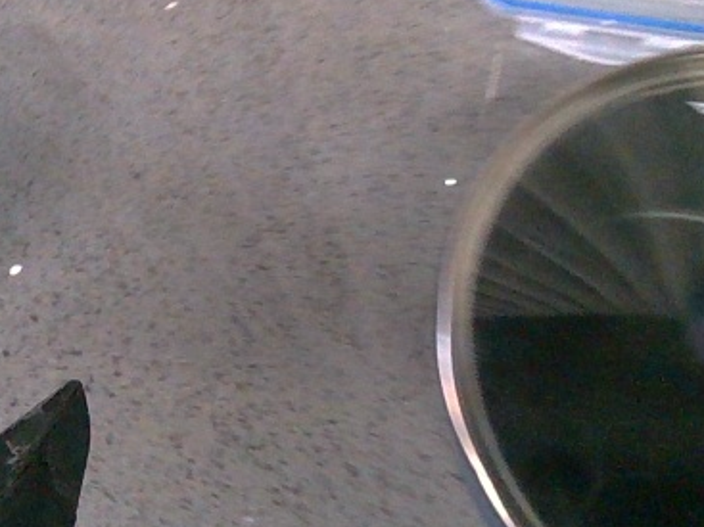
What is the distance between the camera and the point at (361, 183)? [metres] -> 0.324
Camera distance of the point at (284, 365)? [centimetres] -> 29.5
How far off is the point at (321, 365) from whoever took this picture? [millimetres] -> 293
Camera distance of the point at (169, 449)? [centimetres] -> 28.6
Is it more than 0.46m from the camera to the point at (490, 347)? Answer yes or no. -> no
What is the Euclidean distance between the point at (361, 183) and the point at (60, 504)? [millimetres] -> 245
